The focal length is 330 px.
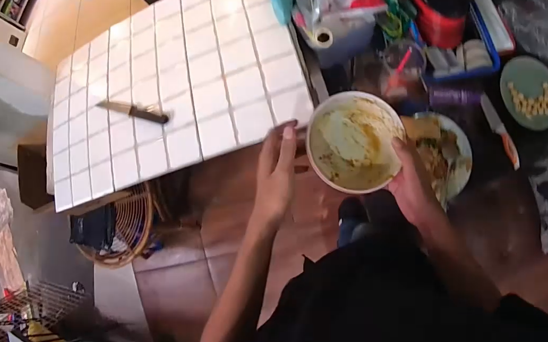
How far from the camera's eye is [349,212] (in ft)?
4.89

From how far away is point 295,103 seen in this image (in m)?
0.64

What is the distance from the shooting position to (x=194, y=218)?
5.331 feet

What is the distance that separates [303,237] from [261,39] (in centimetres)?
99.3

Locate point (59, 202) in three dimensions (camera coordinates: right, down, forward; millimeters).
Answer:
(-603, 95, 771)

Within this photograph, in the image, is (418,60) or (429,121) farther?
(429,121)

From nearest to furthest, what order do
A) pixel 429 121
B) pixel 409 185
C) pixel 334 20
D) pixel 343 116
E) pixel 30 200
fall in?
pixel 409 185 → pixel 343 116 → pixel 334 20 → pixel 429 121 → pixel 30 200

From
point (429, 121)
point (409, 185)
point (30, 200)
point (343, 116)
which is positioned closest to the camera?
point (409, 185)

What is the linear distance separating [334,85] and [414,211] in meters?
0.49

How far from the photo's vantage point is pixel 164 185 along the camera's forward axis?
1.58 metres

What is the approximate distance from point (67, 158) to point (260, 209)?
0.67 metres

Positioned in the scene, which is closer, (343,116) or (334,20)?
(343,116)

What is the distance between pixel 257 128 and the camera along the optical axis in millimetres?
655

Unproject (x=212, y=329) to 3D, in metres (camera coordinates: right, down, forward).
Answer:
(-0.090, 0.223, 0.418)

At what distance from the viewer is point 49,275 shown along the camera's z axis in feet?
6.32

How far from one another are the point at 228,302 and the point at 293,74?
0.45 meters

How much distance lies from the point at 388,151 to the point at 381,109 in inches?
2.78

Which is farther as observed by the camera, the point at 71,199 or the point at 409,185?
the point at 71,199

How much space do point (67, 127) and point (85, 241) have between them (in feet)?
2.39

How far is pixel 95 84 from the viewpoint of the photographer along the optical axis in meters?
0.81

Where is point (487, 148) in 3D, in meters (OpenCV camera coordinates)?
(0.742, -0.071, 0.961)

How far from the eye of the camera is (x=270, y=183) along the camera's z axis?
43.7 centimetres

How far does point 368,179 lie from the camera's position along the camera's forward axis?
484 millimetres
